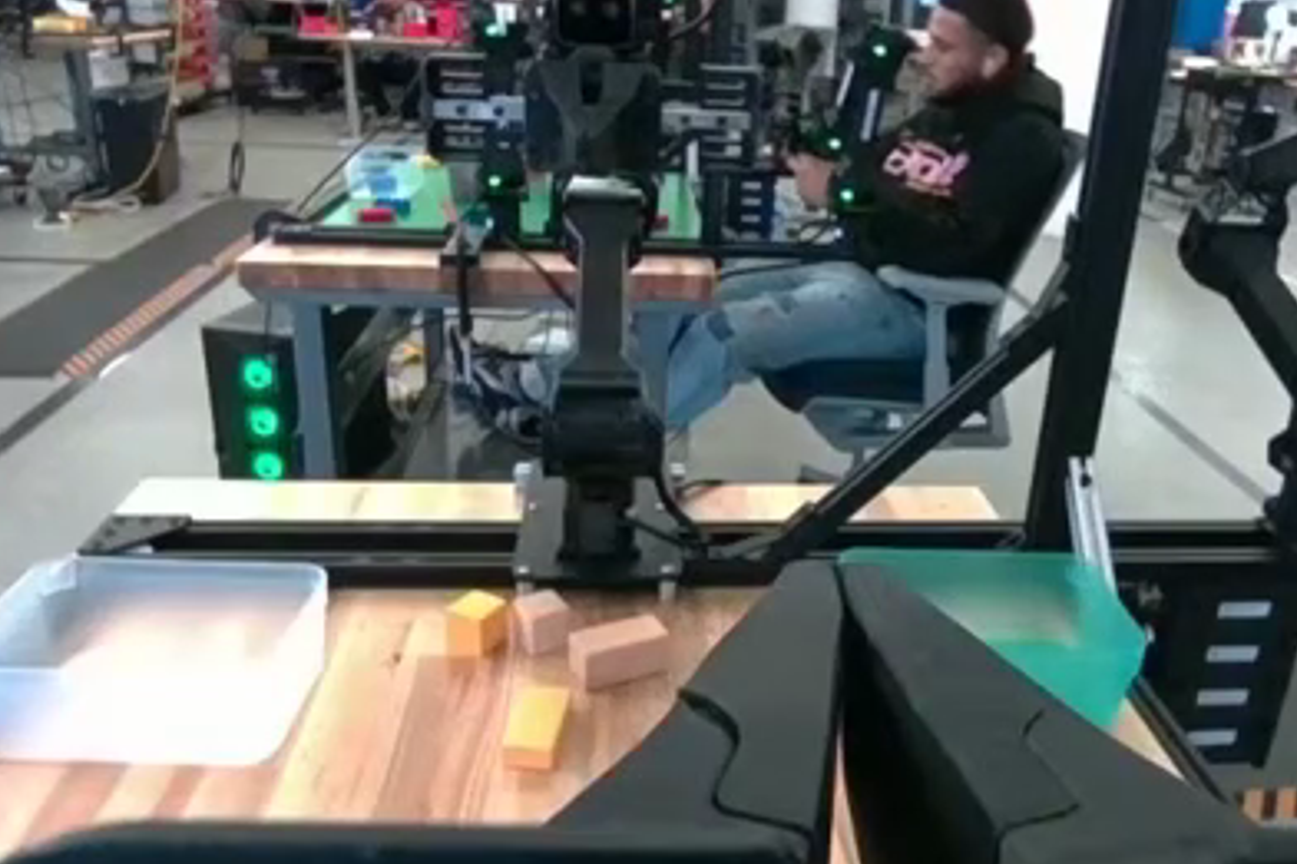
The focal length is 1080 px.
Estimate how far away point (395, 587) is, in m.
0.81
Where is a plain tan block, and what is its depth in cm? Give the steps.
Location: (620, 650)
Edge pixels: (570, 663), (667, 642)
Size in pixels = sqrt((667 - 570)^2 + (663 - 642)^2) = 99 px
True size ≈ 6.6 cm
Depth = focal length * true size / size in pixels = 1080 * 6.6 / 99 = 72.0 cm
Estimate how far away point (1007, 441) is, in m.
2.19
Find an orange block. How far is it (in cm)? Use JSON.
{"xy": [537, 716], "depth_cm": 66.4}
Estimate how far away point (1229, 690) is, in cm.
92.0
